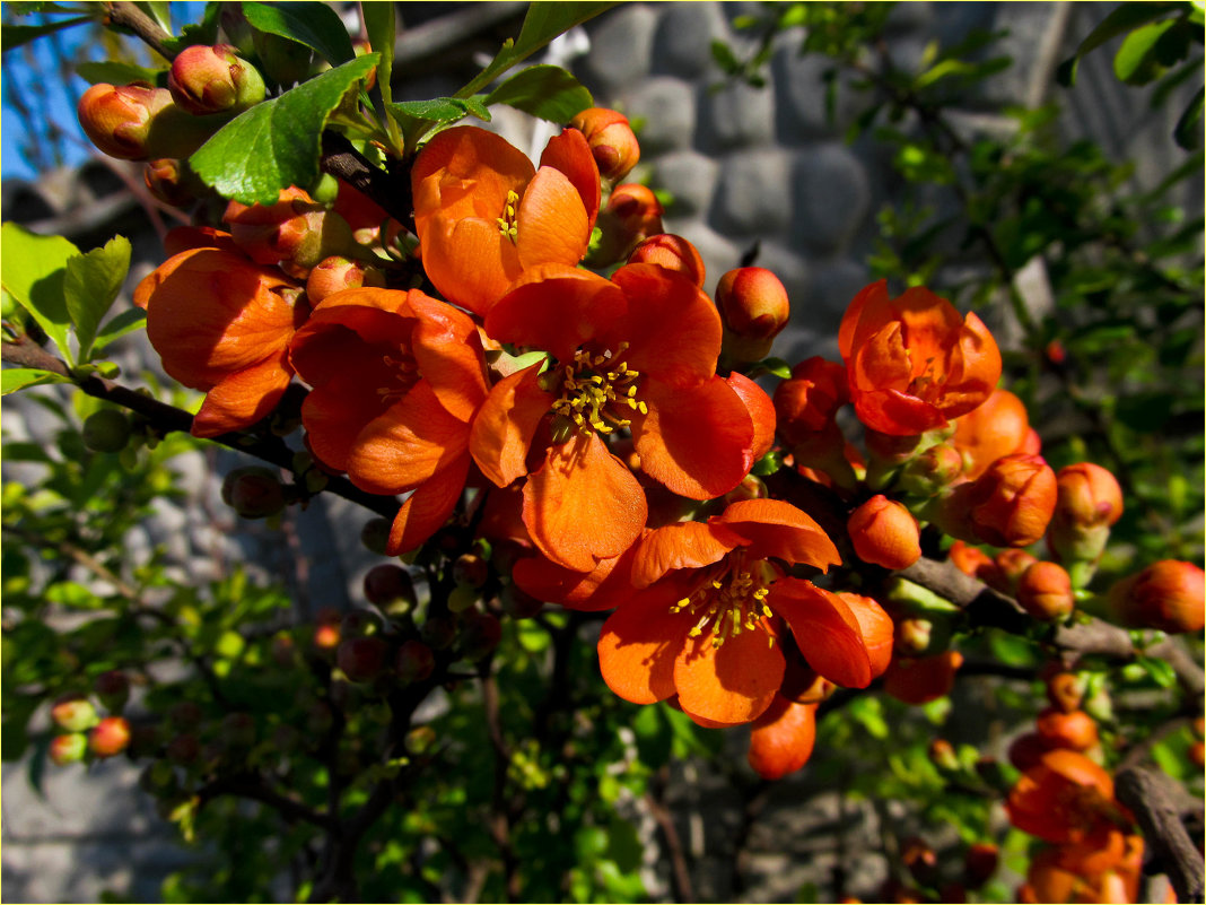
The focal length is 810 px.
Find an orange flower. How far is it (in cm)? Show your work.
Location: (605, 394)
Endpoints: (571, 568), (644, 264)
Size in pixels = √((644 − 571)² + (568 − 264)²) = 313 px
True size ≈ 4.0 cm
Depth = focal length × true size ÷ size in pixels = 810 × 4.0 ÷ 313 = 10.4 cm
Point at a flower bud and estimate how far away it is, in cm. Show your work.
Location: (1003, 503)
Endpoints: (942, 528), (1054, 481)
Size in pixels = √((1054 − 942)² + (528 − 481)²) = 121 px
True size ≈ 1.8 cm
Depth = focal length × true size ÷ size in pixels = 810 × 1.8 ÷ 121 = 12.0 cm
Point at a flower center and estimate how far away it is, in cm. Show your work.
Location: (593, 393)
Endpoints: (552, 414), (639, 372)
Size in pixels = √((639 − 552)² + (414 − 372)²) = 97 px
True size ≈ 1.3 cm
Depth = focal length × true size ÷ size in pixels = 810 × 1.3 ÷ 97 = 10.9 cm
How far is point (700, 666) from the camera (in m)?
0.118
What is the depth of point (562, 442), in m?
0.111
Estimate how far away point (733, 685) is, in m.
0.117
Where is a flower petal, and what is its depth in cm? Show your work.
Location: (583, 504)
Endpoints: (579, 435), (587, 571)
Size in pixels = √((587 − 579)² + (571 − 435)²) = 136 px
True size ≈ 1.8 cm
Depth = focal length × true size ÷ size in pixels = 810 × 1.8 ÷ 136 = 10.7 cm
